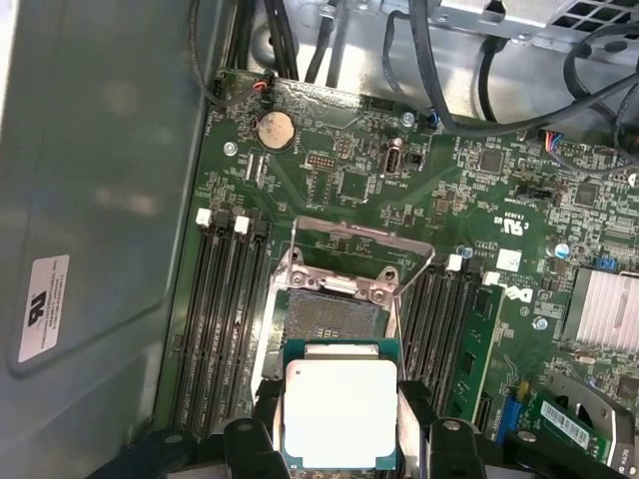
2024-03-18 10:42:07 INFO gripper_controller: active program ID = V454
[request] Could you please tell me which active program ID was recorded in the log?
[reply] The recorded active program ID is V454.
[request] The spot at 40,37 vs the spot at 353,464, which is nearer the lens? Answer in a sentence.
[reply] Weighing the spot at 40,37 against the spot at 353,464 for camera distance, the nearer is the spot at 40,37.
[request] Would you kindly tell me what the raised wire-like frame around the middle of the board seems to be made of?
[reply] It seems to be made of silvery metal.
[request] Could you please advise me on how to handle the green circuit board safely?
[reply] Please hold it by its edges and ground yourself first, so that static doesn't damage its components.
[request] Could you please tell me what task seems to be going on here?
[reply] A gripper seems to be placing a processor into, or removing it from, the socket on a computer's circuit board.
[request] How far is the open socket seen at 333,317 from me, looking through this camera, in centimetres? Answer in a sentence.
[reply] The image puts the open socket seen at 333,317 at a depth of 22.6cm.
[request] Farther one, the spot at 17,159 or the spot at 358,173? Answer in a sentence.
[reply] Between the spot at 17,159 and the spot at 358,173, the more distant from the lens is the spot at 358,173.
